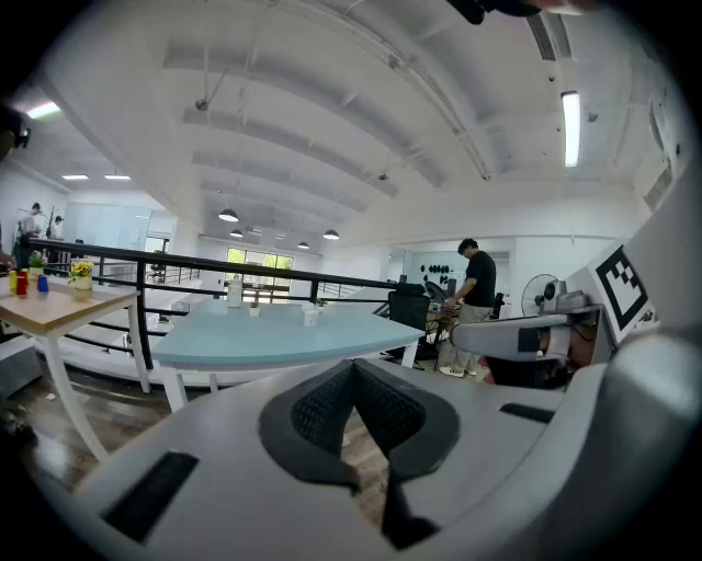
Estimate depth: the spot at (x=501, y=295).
3744 millimetres
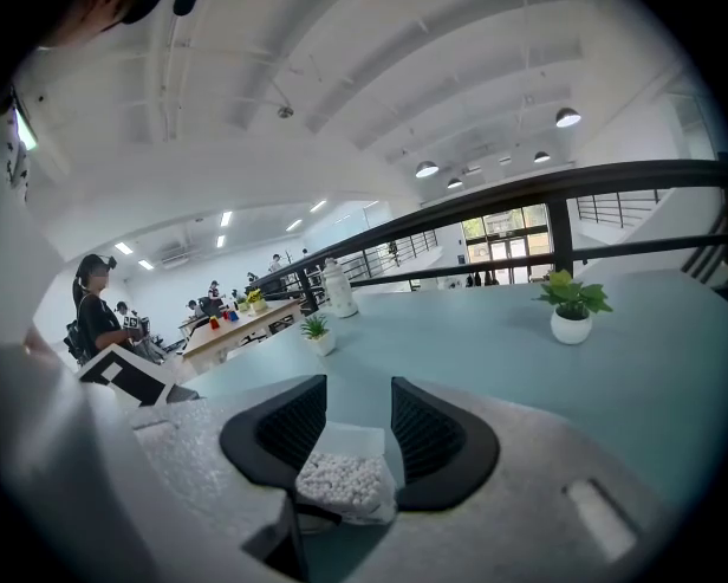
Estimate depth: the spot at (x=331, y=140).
3399 millimetres
